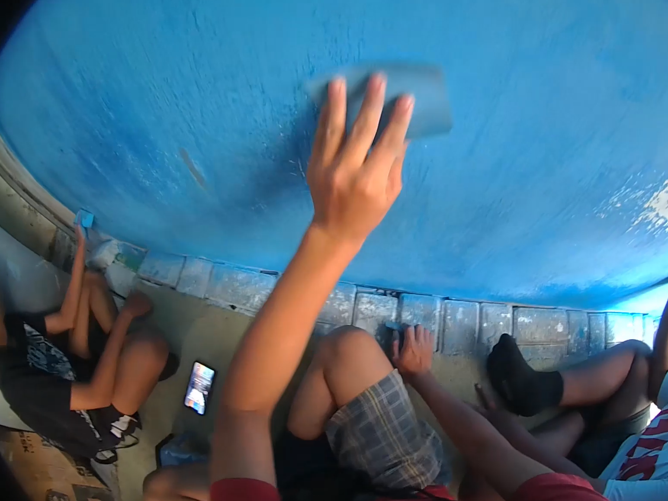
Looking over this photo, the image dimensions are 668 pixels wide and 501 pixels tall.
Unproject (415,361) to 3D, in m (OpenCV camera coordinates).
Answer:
(0.170, 0.236, 0.511)

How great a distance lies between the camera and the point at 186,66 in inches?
7.16

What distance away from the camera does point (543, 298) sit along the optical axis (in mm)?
523

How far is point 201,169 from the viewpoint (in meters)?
0.341

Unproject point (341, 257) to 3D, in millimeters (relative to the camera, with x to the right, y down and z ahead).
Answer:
(7, 7, 262)

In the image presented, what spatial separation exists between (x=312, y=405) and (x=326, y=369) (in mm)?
83

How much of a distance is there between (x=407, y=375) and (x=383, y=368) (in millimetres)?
89

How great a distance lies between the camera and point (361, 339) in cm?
48.2

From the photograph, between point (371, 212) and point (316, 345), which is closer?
point (371, 212)

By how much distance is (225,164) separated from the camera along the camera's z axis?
12.79 inches

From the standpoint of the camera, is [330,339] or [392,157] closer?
[392,157]

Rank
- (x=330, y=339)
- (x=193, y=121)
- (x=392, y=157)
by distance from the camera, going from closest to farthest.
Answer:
(x=392, y=157) < (x=193, y=121) < (x=330, y=339)

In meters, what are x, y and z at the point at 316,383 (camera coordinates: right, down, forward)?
(-0.038, 0.257, 0.468)

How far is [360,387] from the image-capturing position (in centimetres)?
42.3

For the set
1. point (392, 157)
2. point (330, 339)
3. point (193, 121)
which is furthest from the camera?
point (330, 339)

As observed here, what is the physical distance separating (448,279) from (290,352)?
0.386m

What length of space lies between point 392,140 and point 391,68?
6.0cm

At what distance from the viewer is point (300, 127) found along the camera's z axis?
0.246 meters

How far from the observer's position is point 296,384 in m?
0.494

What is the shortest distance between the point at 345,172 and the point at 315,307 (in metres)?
0.136

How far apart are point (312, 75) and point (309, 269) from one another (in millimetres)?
179

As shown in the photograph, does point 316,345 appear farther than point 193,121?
Yes

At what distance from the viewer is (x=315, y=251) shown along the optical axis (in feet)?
0.840
